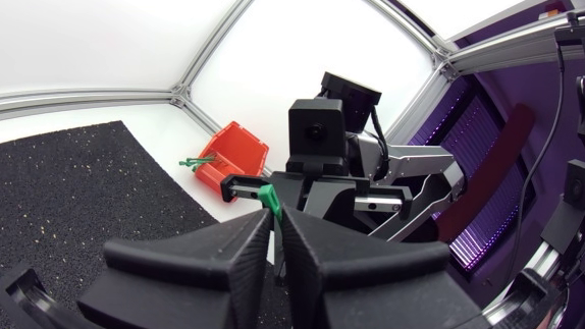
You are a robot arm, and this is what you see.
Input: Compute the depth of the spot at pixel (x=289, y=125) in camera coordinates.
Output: about 187 millimetres
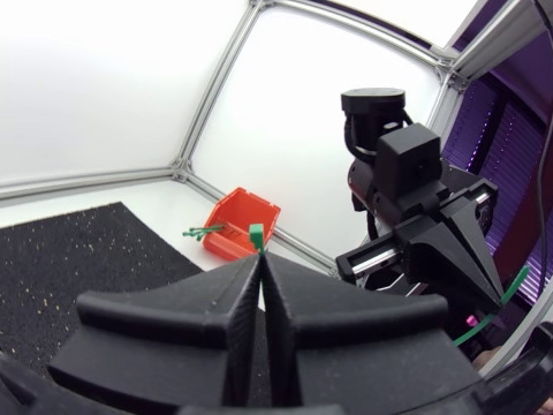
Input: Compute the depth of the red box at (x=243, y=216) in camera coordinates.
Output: about 765 millimetres
